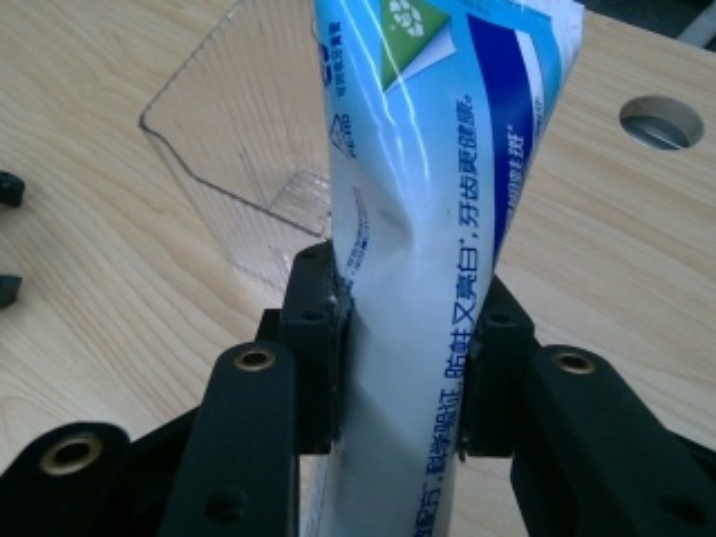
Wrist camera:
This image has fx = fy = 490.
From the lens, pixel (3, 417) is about 24.0 centimetres away.
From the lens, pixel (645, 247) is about 26.9 centimetres away.
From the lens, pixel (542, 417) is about 6.8 centimetres away.
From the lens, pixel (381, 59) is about 7.1 centimetres away.
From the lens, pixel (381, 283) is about 7.7 centimetres away.
